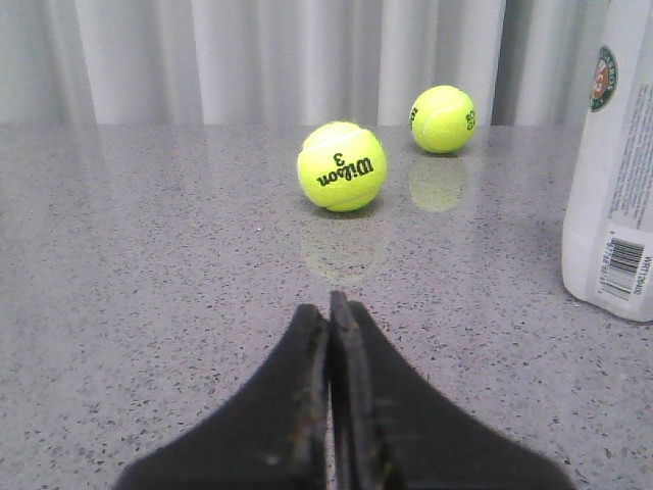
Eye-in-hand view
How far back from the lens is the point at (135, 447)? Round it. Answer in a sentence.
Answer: I'd estimate 19 cm.
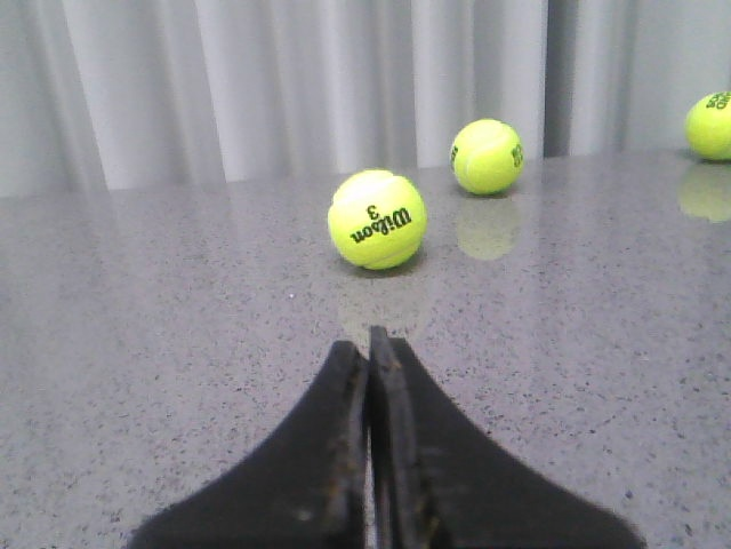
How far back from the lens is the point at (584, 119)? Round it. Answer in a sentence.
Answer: I'd estimate 64 cm.
